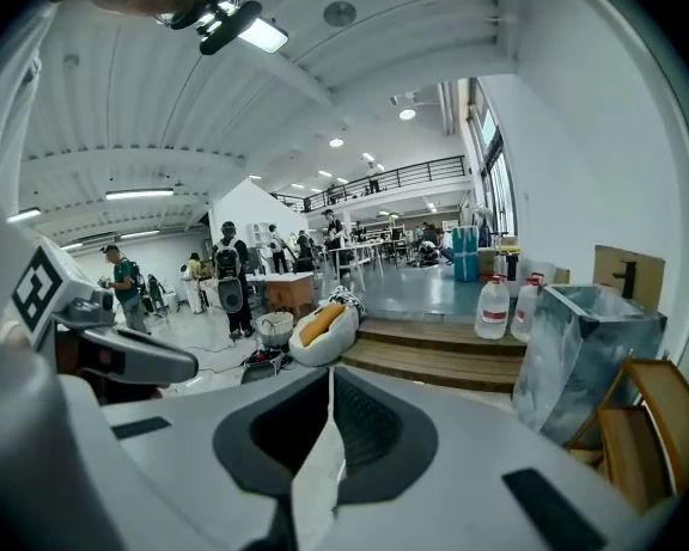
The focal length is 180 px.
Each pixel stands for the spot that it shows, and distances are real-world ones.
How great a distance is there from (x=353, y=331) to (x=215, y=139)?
3034 mm

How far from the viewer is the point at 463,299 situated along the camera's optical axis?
1.969m

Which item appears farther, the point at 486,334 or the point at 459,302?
the point at 459,302

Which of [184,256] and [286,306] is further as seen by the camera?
[184,256]

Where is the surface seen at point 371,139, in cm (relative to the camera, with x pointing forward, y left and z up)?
(596.0, -107.9, 524.6)

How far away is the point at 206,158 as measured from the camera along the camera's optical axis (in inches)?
78.21

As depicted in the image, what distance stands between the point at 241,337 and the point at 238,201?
12.280 feet

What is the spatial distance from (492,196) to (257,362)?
19.508ft

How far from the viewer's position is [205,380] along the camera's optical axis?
1.363m

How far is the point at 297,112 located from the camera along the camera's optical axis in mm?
1775

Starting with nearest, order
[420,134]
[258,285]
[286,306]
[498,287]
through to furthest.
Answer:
[498,287], [286,306], [258,285], [420,134]

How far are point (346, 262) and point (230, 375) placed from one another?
2395mm

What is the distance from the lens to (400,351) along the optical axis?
1517mm

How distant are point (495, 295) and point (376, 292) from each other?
1.753m

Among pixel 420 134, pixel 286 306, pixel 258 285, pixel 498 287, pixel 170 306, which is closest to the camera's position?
pixel 498 287

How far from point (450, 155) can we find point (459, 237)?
5.152 metres

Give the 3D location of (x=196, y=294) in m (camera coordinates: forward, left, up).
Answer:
(3.574, 3.560, -0.463)

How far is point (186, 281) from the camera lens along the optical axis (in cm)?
349.7

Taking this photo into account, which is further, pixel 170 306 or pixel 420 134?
pixel 420 134

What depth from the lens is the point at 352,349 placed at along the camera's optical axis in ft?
5.465

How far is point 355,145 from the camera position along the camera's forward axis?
6.192 meters

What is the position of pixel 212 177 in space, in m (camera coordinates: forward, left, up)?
(2.720, 2.523, 1.903)

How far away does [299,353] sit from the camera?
155.9cm
